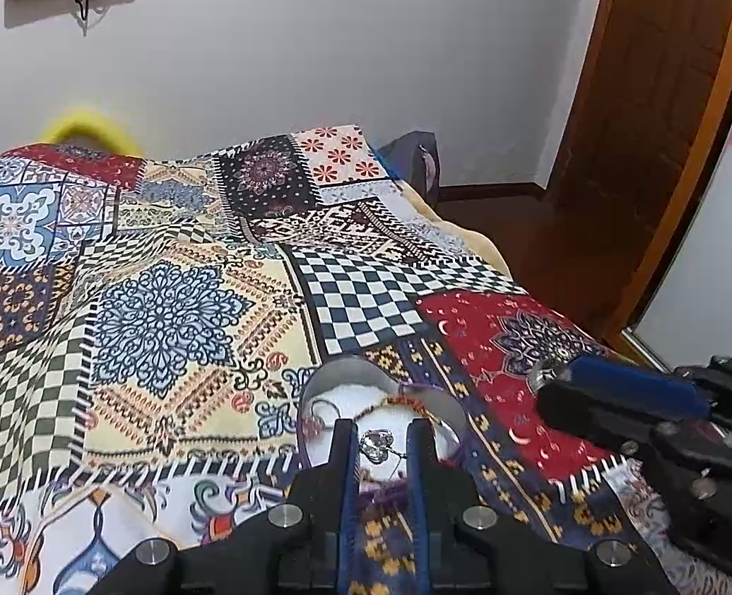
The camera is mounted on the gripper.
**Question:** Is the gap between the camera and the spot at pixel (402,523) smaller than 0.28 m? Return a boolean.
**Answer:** True

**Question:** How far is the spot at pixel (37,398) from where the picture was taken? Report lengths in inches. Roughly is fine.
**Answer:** It's roughly 9 in from the lens.

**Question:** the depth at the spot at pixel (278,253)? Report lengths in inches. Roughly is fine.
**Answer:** It's roughly 16 in from the lens.

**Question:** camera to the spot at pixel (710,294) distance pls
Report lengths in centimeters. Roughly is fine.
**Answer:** Roughly 88 cm from the viewpoint.

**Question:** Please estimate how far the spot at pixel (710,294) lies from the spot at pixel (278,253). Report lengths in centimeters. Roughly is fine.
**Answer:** They're about 109 cm apart.

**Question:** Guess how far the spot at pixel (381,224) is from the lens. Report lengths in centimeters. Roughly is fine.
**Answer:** 60 cm.

